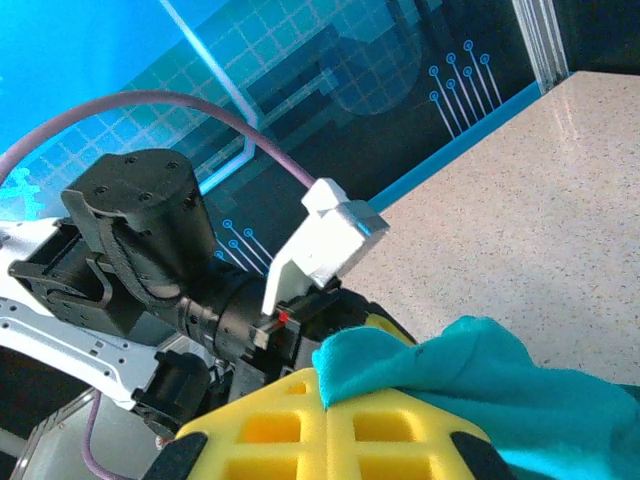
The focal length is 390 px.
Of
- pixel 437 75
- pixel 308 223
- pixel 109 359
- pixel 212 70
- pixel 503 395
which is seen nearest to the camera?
pixel 503 395

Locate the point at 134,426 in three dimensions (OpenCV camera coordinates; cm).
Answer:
(-31.9, 31.1, 66.1)

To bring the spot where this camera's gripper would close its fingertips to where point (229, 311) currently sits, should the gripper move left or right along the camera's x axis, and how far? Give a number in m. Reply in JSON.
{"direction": "left", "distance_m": 0.055}

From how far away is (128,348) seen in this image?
0.44 meters

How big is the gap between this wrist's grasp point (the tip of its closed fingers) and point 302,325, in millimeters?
106

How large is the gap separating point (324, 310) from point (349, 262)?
35 mm

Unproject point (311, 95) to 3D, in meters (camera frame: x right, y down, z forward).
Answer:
(-0.017, -0.252, 0.663)

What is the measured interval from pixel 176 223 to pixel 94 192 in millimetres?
46

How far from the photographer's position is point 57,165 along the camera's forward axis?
2.032ft

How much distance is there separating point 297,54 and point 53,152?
16.40 inches

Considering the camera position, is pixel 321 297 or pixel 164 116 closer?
pixel 321 297

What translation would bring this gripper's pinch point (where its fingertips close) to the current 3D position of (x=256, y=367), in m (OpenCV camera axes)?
(-0.034, 0.028, 0.104)

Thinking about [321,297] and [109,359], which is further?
[109,359]

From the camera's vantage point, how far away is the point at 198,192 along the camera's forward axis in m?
0.21

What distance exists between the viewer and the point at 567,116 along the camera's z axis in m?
0.60

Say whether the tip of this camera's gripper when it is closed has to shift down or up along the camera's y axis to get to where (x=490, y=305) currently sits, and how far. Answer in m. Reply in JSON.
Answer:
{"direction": "down", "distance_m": 0.035}

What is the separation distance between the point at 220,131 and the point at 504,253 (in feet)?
1.56

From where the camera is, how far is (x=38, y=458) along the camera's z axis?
768 mm

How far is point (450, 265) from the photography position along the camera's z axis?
520 millimetres

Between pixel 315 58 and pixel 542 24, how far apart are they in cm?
40.1

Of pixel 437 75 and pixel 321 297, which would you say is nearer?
pixel 321 297

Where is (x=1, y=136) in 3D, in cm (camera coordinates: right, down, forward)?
(-47.8, -16.1, 57.8)

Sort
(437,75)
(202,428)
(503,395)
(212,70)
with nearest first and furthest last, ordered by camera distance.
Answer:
(202,428) < (503,395) < (212,70) < (437,75)

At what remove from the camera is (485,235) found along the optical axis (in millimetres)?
523

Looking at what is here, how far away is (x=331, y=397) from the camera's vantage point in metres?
0.07

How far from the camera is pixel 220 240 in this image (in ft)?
2.45

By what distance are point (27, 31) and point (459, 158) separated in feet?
2.22
